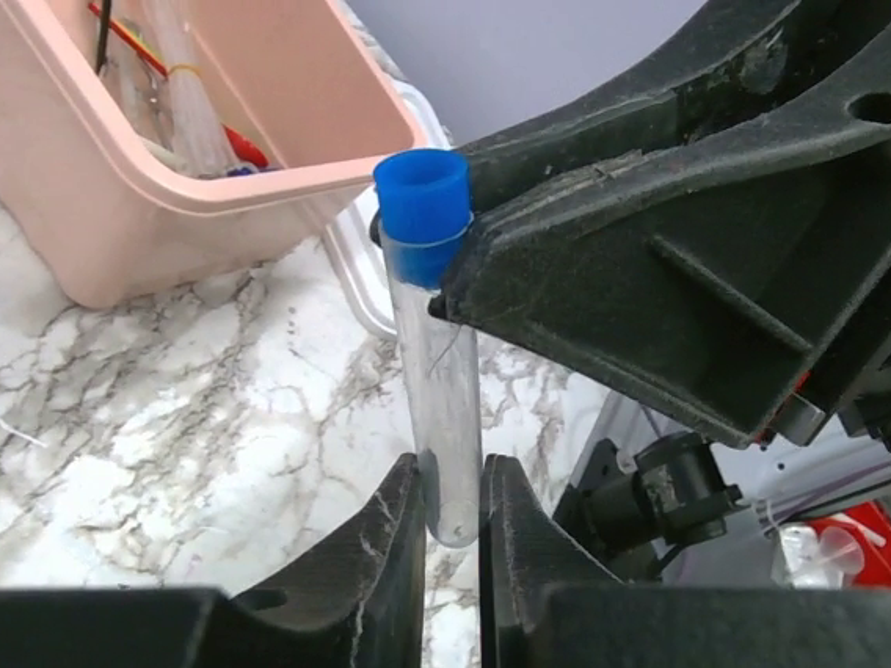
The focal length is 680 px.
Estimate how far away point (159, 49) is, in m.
0.45
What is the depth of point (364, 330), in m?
0.54
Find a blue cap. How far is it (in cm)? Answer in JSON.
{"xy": [421, 176], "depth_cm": 9.2}
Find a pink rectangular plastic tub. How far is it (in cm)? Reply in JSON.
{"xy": [134, 228], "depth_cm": 31.5}
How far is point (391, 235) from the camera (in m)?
0.09
